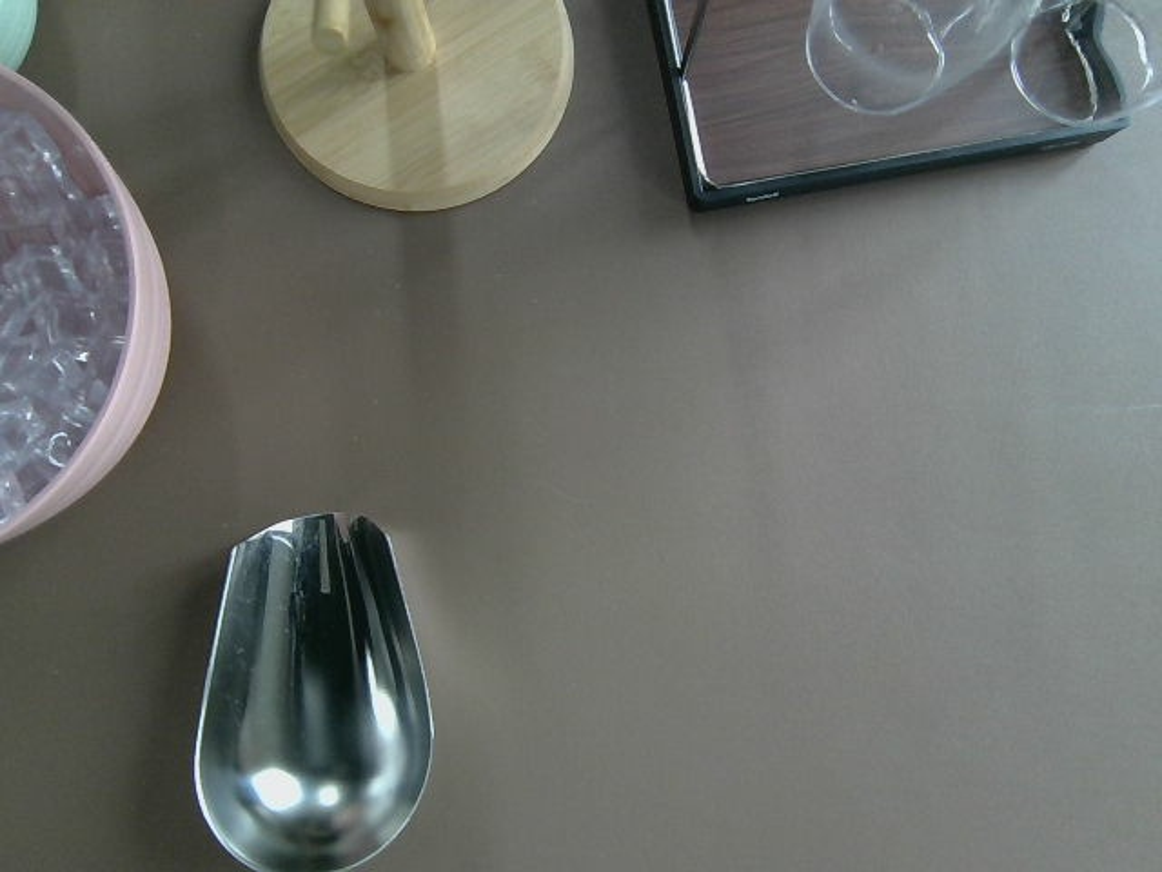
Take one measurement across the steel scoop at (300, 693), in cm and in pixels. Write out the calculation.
True size ~ 9.4 cm
Opposite edges: (204, 693), (427, 693)
Size in the image = 427 - 204 = 223 px
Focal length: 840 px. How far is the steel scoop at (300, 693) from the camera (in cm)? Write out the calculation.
Depth = focal length * true size / size in the image = 840 * 9.4 / 223 = 35.4 cm
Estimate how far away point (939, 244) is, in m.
0.415
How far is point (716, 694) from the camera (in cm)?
39.0
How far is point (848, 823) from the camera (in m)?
0.385
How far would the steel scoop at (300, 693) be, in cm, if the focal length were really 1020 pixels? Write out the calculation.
Depth = focal length * true size / size in the image = 1020 * 9.4 / 223 = 43.0 cm
